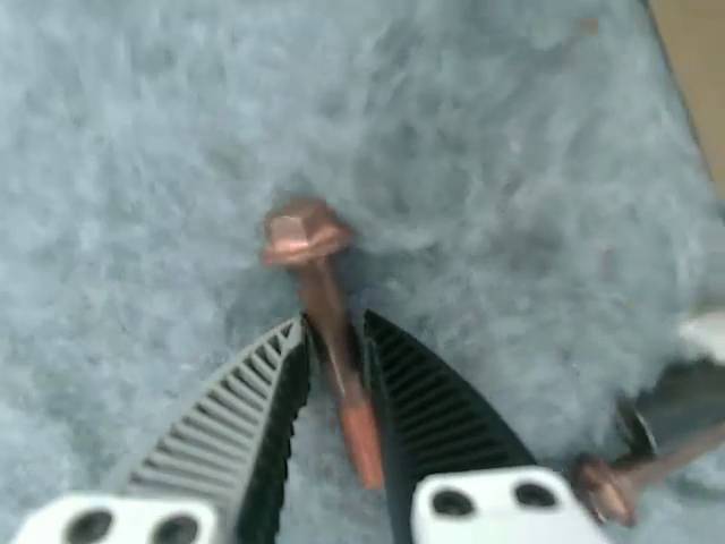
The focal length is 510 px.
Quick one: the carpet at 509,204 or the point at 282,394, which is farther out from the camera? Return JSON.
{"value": "carpet at 509,204"}

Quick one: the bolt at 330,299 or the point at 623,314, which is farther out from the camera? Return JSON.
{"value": "point at 623,314"}

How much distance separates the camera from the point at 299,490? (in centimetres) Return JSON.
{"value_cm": 13.1}

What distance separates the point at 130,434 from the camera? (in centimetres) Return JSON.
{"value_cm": 12.1}

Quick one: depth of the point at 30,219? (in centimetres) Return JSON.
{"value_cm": 10.9}

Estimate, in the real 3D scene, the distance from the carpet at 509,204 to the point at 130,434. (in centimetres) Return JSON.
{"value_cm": 10.6}

